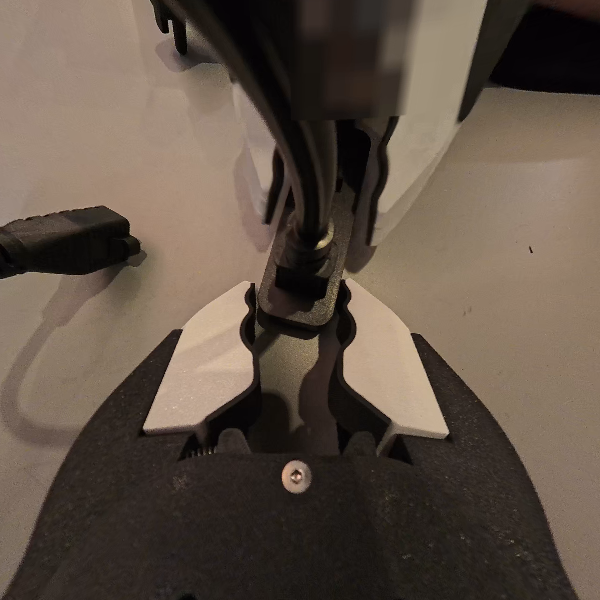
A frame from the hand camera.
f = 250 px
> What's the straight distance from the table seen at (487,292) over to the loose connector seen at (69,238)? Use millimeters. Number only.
219
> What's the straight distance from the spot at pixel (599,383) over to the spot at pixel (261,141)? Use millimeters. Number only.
214
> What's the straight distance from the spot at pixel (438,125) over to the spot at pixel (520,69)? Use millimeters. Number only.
161
